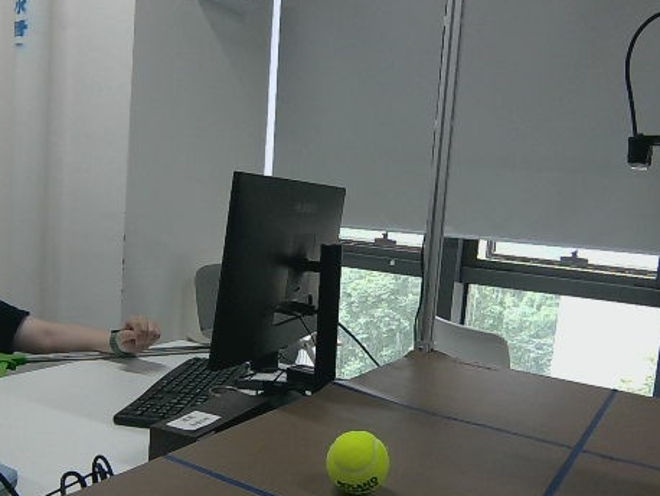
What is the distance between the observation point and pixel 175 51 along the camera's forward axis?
93.88 inches

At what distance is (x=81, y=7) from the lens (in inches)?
91.27

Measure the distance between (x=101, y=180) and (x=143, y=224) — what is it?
0.663 ft

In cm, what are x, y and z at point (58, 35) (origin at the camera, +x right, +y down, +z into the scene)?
(-96.0, -75.1, 237.8)

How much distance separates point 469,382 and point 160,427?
570mm

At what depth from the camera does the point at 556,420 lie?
1052 mm

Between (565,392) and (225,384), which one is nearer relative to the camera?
(565,392)

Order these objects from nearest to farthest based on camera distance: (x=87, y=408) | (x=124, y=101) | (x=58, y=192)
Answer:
(x=87, y=408) < (x=124, y=101) < (x=58, y=192)

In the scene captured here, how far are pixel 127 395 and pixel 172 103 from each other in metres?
1.371

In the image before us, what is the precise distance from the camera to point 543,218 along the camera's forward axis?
6.432 feet

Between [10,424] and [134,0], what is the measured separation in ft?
5.203

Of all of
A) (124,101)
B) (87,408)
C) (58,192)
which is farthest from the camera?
(58,192)

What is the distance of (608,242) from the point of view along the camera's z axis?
190.2 centimetres

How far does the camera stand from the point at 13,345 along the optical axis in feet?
5.201

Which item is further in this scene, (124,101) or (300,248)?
(124,101)

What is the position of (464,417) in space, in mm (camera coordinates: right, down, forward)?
(208, 262, 1027)

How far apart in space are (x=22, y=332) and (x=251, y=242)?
814 mm

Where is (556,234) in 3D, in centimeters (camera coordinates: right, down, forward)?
(65.2, -3.8, 194.9)

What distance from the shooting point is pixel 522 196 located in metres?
1.979

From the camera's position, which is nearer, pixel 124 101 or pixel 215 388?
pixel 215 388

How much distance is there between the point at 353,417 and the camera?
982 mm

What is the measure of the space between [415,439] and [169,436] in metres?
0.356

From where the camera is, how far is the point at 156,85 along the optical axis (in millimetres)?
2334
